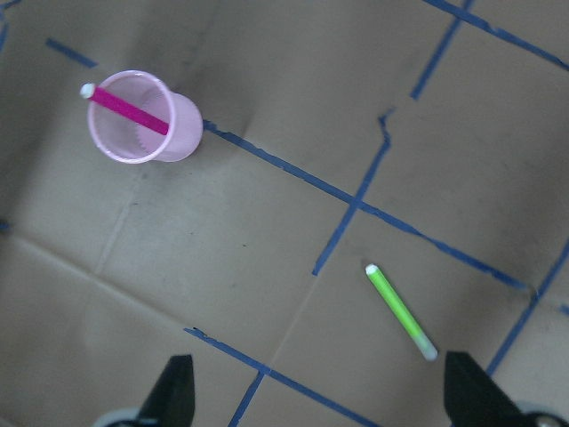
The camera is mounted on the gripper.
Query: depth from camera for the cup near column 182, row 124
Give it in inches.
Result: Roughly 18 in
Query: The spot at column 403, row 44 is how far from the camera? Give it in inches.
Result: Roughly 18 in
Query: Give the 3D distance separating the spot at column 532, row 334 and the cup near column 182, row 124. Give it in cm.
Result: Roughly 48 cm
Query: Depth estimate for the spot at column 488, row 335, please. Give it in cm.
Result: Roughly 50 cm
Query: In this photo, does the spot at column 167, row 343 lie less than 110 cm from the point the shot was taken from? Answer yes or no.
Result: Yes
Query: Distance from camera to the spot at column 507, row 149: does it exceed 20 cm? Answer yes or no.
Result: Yes
